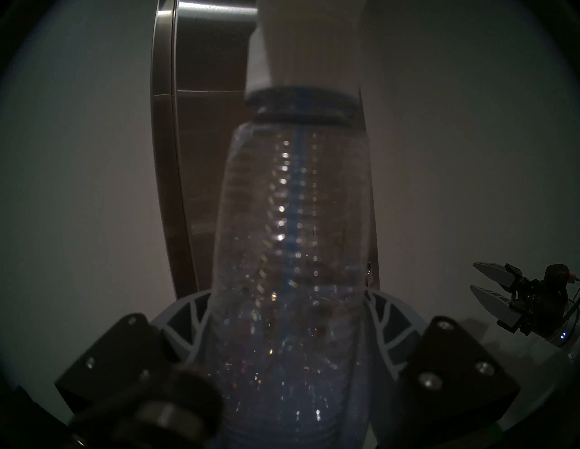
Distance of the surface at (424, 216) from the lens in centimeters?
57.1

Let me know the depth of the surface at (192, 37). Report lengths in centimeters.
20.0

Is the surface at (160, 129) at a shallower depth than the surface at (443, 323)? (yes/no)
No.

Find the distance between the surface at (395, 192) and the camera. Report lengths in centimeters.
53.0

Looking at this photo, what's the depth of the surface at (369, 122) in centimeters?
47.0

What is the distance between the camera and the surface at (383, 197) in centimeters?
50.0

